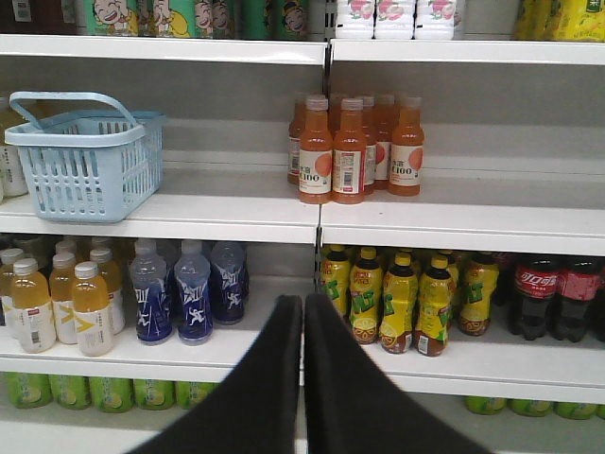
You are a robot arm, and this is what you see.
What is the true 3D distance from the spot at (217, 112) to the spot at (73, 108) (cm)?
~32.9 cm
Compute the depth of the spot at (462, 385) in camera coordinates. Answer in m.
~0.882 m
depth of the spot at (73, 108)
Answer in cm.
~108.7 cm
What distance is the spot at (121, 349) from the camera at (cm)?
~94.4 cm
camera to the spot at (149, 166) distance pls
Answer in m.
~0.892 m
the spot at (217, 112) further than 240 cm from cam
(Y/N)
N
